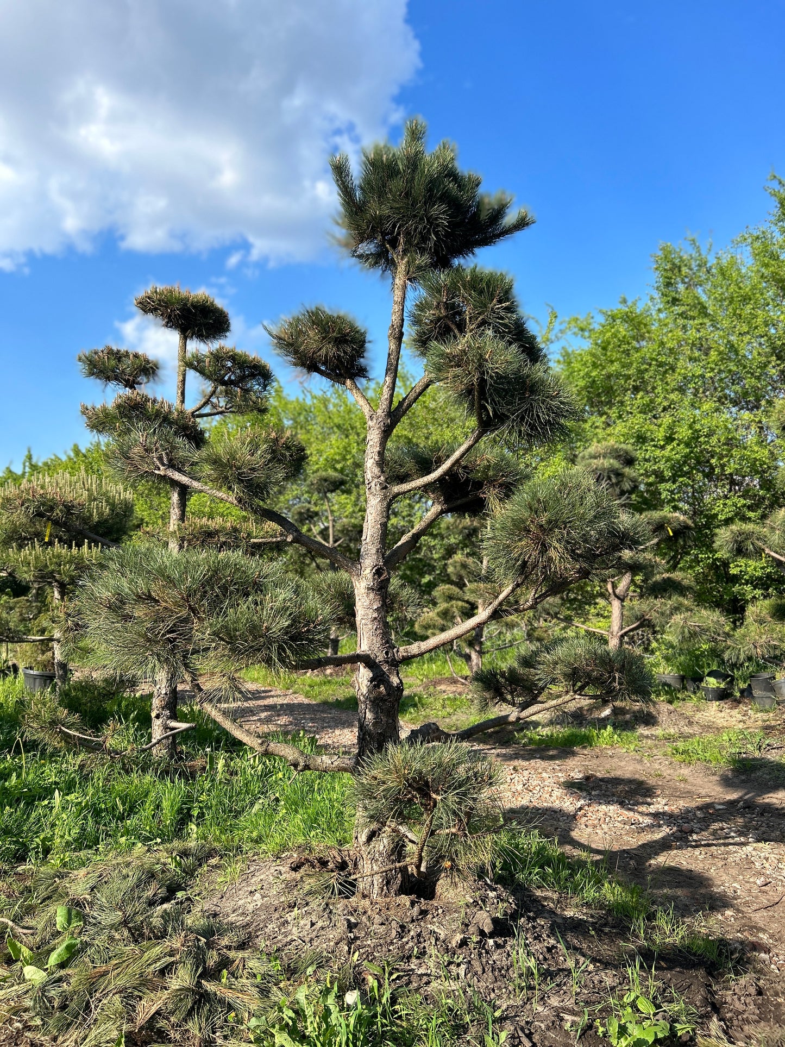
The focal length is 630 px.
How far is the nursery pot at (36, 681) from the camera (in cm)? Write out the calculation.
Edges: (22, 678), (55, 678)
Actual size ≈ 37.0 cm
Apparent size = 55 - 22 = 33 px
Depth = focal length * actual size / apparent size = 630 * 37.0 / 33 = 706.4 cm
